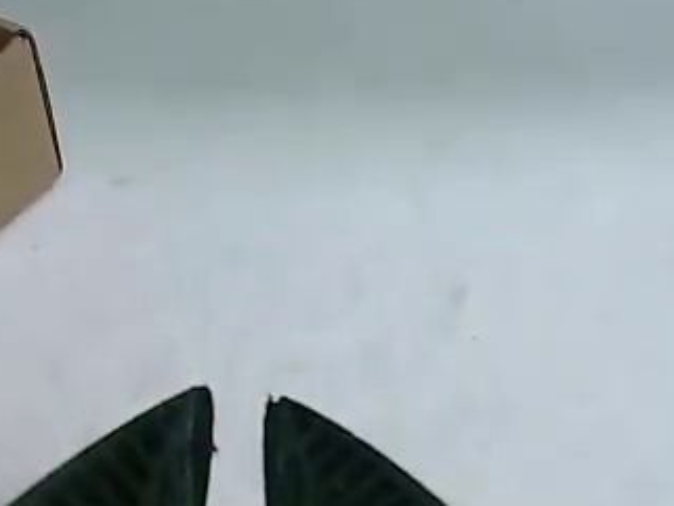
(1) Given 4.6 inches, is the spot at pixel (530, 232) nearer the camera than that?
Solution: no
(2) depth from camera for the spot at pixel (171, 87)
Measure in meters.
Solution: Maybe 0.339 meters.
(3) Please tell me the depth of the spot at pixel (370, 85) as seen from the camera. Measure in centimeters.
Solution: The spot at pixel (370, 85) sits about 34.1 centimeters away.
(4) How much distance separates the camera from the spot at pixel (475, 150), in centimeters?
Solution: I'd say 31.6 centimeters.
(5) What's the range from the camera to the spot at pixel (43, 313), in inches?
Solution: Estimated at 10.3 inches.
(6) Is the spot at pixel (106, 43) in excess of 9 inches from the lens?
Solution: yes
